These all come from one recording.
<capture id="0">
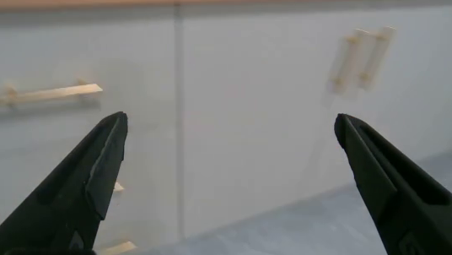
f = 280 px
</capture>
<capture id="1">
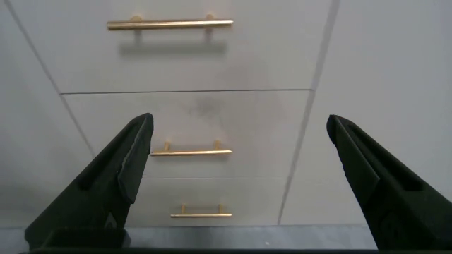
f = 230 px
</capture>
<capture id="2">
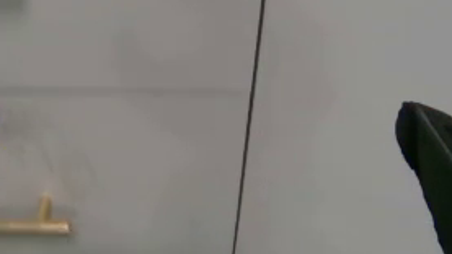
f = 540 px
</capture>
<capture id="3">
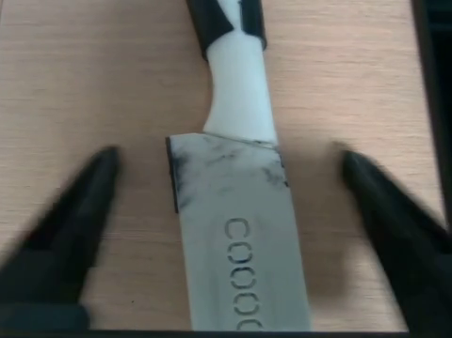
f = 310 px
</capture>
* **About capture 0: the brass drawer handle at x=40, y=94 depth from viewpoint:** 15.9in
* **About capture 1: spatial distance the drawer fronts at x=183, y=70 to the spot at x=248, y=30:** 4.5in
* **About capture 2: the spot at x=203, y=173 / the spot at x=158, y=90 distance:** 3.8in
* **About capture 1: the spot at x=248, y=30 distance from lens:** 12.5in
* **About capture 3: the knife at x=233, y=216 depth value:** 4.9in
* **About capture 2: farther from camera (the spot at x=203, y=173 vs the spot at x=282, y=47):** the spot at x=203, y=173
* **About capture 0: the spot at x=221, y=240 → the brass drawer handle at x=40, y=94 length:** 29.0in
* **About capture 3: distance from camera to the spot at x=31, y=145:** 5.5in
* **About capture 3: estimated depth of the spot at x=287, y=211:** 5.0in
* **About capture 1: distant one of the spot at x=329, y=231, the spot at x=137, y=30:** the spot at x=329, y=231
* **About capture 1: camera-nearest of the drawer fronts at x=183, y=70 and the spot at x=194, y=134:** the drawer fronts at x=183, y=70
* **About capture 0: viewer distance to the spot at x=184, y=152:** 24.8in
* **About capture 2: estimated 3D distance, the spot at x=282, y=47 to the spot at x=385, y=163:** 6.0in
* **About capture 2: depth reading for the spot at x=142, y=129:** 15.7in
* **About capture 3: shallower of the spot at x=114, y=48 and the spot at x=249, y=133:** the spot at x=249, y=133
